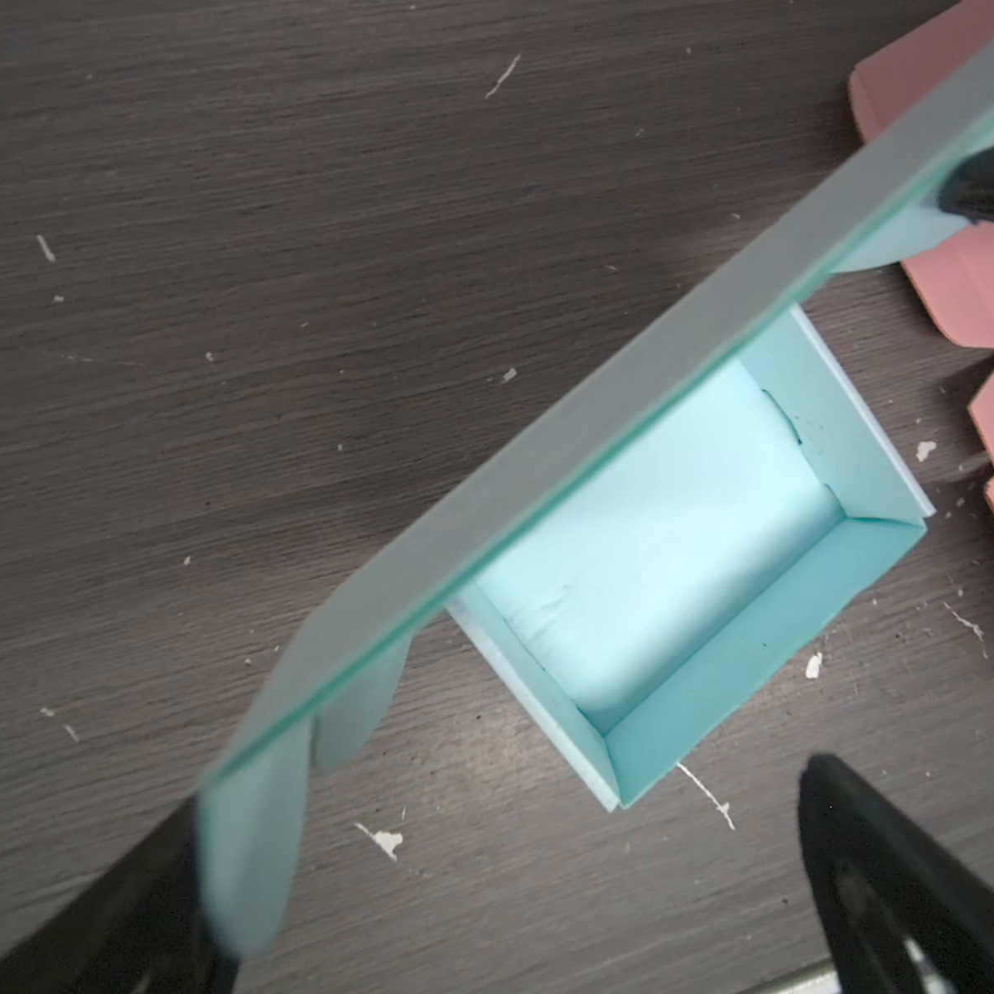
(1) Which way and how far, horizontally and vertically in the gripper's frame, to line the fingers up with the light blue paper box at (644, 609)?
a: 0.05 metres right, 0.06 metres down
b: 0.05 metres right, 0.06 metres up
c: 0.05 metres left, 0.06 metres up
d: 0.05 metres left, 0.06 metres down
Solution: a: 0.05 metres right, 0.06 metres down
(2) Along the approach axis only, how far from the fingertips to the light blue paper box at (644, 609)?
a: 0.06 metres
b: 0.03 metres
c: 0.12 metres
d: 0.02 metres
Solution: c: 0.12 metres
